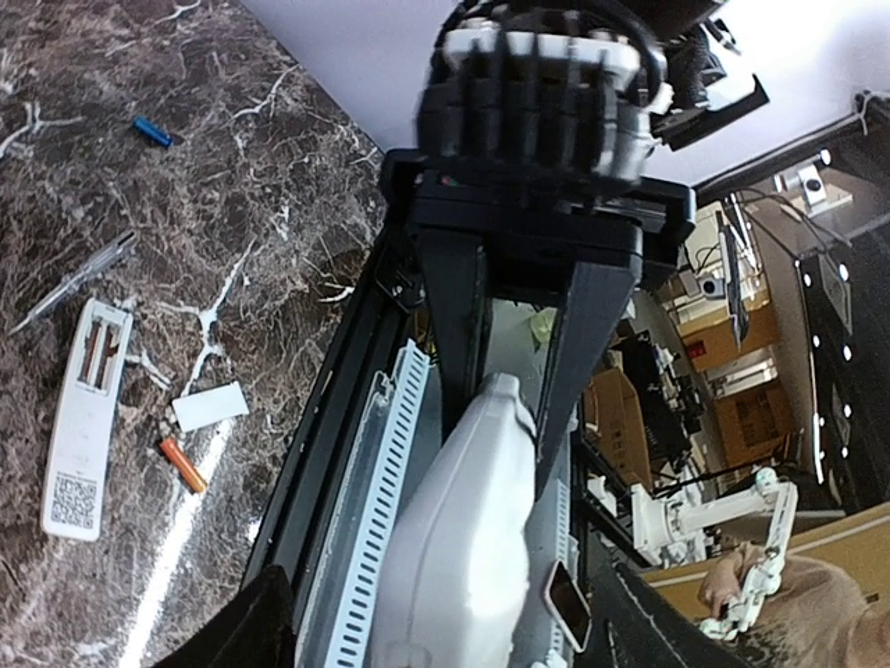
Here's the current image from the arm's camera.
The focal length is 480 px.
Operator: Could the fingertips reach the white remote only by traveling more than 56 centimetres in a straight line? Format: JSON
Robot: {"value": false}
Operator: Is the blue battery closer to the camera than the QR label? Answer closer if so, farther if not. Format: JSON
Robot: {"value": "farther"}
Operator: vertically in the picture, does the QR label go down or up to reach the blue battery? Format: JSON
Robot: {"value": "up"}
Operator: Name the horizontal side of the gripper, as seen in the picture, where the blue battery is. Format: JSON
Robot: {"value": "left"}
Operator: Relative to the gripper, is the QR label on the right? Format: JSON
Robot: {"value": false}
